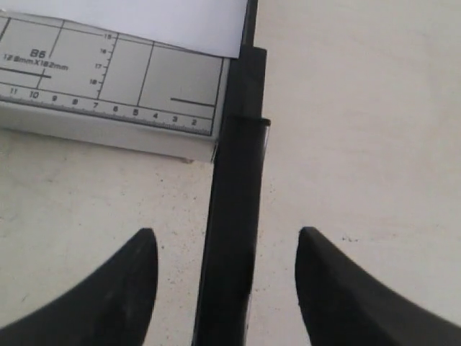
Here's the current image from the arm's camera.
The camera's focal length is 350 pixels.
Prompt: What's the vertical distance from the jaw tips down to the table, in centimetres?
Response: 8.2 cm

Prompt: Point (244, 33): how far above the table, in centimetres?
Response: 4.6 cm

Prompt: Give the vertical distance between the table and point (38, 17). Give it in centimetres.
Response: 3.9 cm

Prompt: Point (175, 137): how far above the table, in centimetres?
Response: 3.6 cm

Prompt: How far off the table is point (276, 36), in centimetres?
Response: 0.0 cm

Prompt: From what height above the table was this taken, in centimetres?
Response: 20.4 cm

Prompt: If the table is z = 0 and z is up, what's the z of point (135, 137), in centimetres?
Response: 2.7 cm

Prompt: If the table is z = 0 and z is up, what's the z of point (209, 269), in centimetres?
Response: 7.3 cm

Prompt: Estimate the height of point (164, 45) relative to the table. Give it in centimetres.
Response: 4.0 cm

